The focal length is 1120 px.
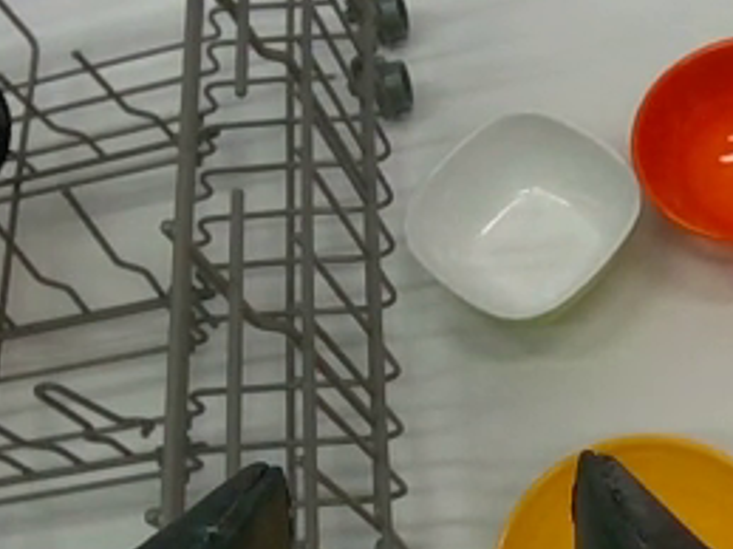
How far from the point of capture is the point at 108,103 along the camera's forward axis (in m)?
0.686

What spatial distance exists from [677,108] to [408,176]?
0.150 metres

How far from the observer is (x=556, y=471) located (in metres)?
0.469

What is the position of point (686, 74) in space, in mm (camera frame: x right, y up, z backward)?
(151, 94, -520)

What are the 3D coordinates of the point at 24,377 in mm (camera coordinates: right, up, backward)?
(-177, -55, -597)

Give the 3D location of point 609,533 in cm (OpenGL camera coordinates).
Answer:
(2.5, -2.7, -11.4)

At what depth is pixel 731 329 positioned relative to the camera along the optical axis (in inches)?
19.95

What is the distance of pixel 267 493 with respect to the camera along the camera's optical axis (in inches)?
5.24

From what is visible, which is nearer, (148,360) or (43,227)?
(148,360)

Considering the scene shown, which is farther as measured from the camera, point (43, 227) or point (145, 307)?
point (43, 227)

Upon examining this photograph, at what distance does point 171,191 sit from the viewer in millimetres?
631

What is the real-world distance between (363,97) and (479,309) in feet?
0.459

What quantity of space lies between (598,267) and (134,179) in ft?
0.907

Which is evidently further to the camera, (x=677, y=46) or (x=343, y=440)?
(x=677, y=46)

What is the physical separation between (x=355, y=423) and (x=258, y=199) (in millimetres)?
145

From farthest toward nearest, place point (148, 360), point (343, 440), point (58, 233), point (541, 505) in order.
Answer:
point (58, 233), point (148, 360), point (343, 440), point (541, 505)

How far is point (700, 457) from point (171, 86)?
38.4cm

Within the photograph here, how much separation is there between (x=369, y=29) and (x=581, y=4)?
0.123 metres

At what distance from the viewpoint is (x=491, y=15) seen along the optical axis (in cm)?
64.3

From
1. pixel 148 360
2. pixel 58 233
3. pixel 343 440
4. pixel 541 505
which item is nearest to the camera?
pixel 541 505

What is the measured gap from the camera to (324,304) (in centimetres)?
56.6

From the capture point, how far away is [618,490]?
12.6cm

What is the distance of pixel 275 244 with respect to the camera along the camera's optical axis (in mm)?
586
